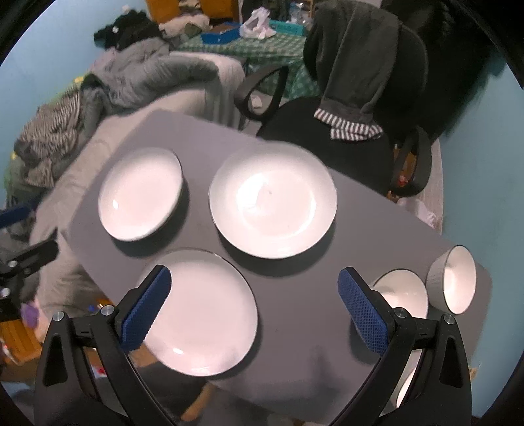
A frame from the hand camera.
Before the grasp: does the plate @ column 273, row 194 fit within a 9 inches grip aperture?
yep
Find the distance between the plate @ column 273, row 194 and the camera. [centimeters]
Around 29.2 centimeters.
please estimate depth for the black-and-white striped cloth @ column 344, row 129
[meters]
About 0.604 meters.
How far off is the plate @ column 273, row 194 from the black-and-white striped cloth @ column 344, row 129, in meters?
About 0.496 meters.
